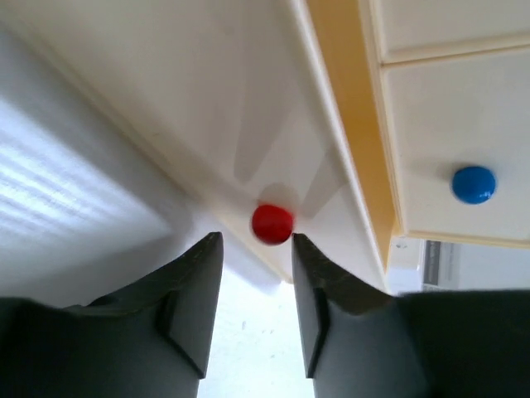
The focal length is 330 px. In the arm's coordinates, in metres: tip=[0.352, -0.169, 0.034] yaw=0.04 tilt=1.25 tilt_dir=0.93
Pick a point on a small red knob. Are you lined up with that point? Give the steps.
Small red knob: at (273, 223)
Where the gripper would land if lowered straight down: (254, 238)
Error right in the image: about -0.008 m (as if seen from straight overhead; perspective puts the point's pixel right of the landing spot)
Error up in the image: about 0.008 m
Image right, in the arm's axes = (cos(yaw), sin(yaw)) = (cos(0.04), sin(0.04)) = (0.999, 0.040)
Image up, in the arm's axes = (-sin(yaw), cos(yaw)) = (-0.040, 0.999)
Move = error right * image right + error up * image up = -0.008 * (0.999, 0.040) + 0.008 * (-0.040, 0.999) = (-0.008, 0.008) m
Goal = tip + move = (0.352, -0.169) + (-0.008, 0.008) = (0.344, -0.161) m
Distance to move = sqrt((-0.008)^2 + 0.008^2) = 0.011 m
Lined up (within 0.02 m)? 0.011 < 0.02, so yes
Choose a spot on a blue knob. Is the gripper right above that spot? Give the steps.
Blue knob: at (474, 182)
Where the gripper would land if lowered straight down: (254, 238)
Error right in the image: about 0.050 m
Error up in the image: about 0.025 m
Image right, in the arm's axes = (cos(yaw), sin(yaw)) = (cos(0.04), sin(0.04)) = (0.999, 0.040)
Image up, in the arm's axes = (-sin(yaw), cos(yaw)) = (-0.040, 0.999)
Move = error right * image right + error up * image up = 0.050 * (0.999, 0.040) + 0.025 * (-0.040, 0.999) = (0.049, 0.027) m
Goal = tip + move = (0.352, -0.169) + (0.049, 0.027) = (0.401, -0.142) m
Distance to move = sqrt(0.049^2 + 0.027^2) = 0.056 m
Lined up (within 0.02 m)? 0.056 >= 0.02, so no
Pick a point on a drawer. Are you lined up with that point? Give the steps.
Drawer: at (459, 114)
Where the gripper would land if lowered straight down: (254, 238)
Error right in the image: about 0.020 m
Error up in the image: about 0.051 m
Image right, in the arm's axes = (cos(yaw), sin(yaw)) = (cos(0.04), sin(0.04)) = (0.999, 0.040)
Image up, in the arm's axes = (-sin(yaw), cos(yaw)) = (-0.040, 0.999)
Move = error right * image right + error up * image up = 0.020 * (0.999, 0.040) + 0.051 * (-0.040, 0.999) = (0.018, 0.052) m
Goal = tip + move = (0.352, -0.169) + (0.018, 0.052) = (0.370, -0.117) m
Distance to move = sqrt(0.018^2 + 0.052^2) = 0.055 m
Lined up (within 0.02 m)? 0.055 >= 0.02, so no
